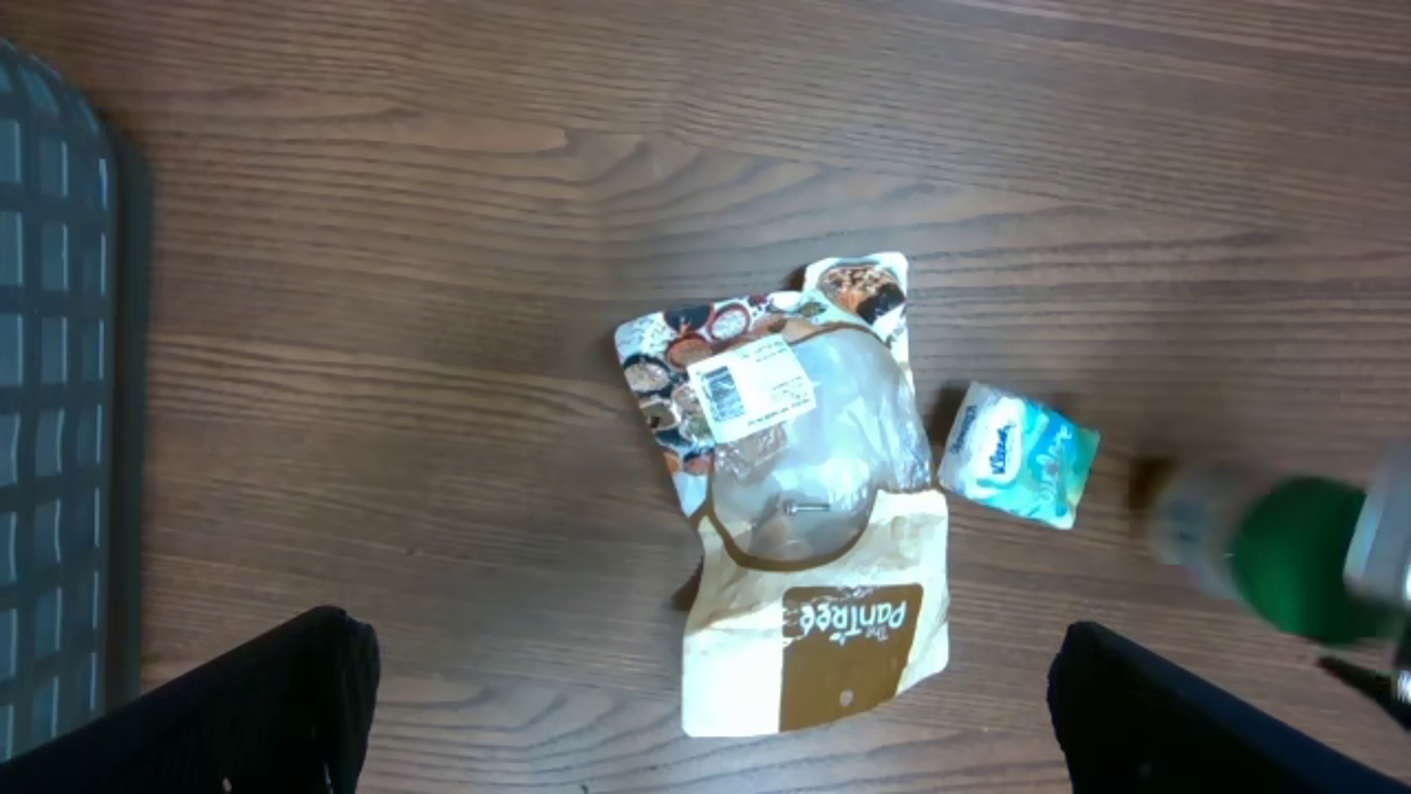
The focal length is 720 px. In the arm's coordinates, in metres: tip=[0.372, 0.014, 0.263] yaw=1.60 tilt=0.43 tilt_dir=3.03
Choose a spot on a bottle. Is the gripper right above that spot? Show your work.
Bottle: at (1277, 550)
Going straight down, the gripper lands at: (672, 454)
Error right in the picture ≈ 0.238 m
Error up in the picture ≈ -0.030 m
Picture right, in the arm's axes = (cos(yaw), sin(yaw)) = (cos(1.60), sin(1.60)) = (-0.029, 1.000)
Picture up, in the arm's axes = (-sin(yaw), cos(yaw)) = (-1.000, -0.029)
Move = error right × picture right + error up × picture up = 0.238 × (-0.029, 1.000) + (-0.030) × (-1.000, -0.029) = (0.023, 0.239) m
Target = tip + move = (0.372, 0.014) + (0.023, 0.239) = (0.395, 0.253) m
Distance to move = √(0.023² + 0.239²) = 0.240 m
Lined up (within 0.02 m)? 0.240 ≥ 0.02, so no
